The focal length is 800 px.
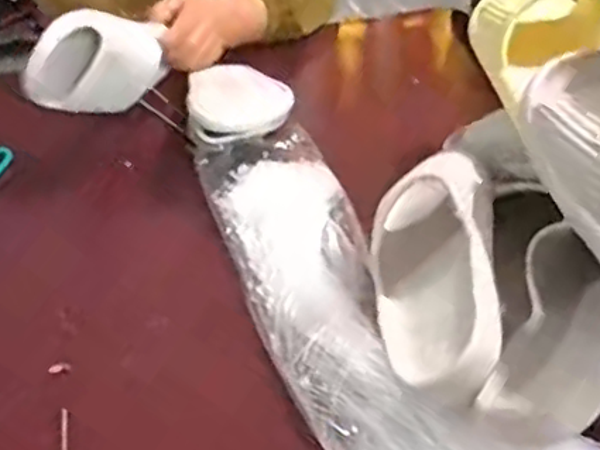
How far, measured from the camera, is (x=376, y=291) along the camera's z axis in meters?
0.625

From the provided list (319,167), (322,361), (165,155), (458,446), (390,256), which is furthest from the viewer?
(165,155)

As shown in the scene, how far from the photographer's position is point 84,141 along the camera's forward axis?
35.69 inches

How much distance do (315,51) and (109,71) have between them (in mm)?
468

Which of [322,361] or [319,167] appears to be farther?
[319,167]

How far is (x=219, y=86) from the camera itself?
2.810ft

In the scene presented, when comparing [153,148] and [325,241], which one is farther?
[153,148]

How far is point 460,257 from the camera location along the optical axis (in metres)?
0.592

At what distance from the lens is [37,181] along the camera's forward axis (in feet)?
2.816

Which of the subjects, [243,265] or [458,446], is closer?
[458,446]

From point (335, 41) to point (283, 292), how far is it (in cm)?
60.5

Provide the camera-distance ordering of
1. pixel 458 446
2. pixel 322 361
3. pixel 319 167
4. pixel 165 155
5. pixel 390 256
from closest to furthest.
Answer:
pixel 458 446
pixel 322 361
pixel 390 256
pixel 319 167
pixel 165 155

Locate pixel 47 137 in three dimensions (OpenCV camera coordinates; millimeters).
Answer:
(-285, -99, 915)

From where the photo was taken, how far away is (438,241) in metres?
0.635

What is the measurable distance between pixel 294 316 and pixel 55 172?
36.4cm

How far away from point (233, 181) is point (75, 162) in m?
0.207

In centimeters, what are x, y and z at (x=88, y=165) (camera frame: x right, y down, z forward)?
(-22.7, -6.4, 87.1)

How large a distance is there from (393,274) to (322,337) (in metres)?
0.081

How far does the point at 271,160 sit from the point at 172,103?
0.234 metres

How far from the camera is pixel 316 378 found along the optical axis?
58.8cm

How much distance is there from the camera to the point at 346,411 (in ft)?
1.837

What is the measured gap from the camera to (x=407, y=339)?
57.5cm

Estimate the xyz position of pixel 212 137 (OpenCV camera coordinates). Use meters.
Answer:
(-0.086, -0.086, 0.789)
